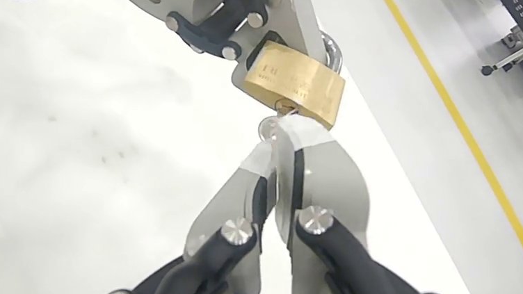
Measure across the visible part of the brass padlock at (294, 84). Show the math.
True size: about 5.2 cm
Edge pixels: (251, 65), (339, 104)
Size in the image = sqrt((339 - 251)^2 + (104 - 65)^2) = 96 px
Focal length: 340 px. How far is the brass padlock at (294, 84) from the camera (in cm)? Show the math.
Distance = focal length * true size / size in the image = 340 * 5.2 / 96 = 18.4 cm
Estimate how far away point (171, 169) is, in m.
0.350
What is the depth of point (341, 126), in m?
0.483
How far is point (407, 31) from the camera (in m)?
2.109
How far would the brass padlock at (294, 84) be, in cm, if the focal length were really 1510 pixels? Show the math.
Distance = focal length * true size / size in the image = 1510 * 5.2 / 96 = 81.8 cm
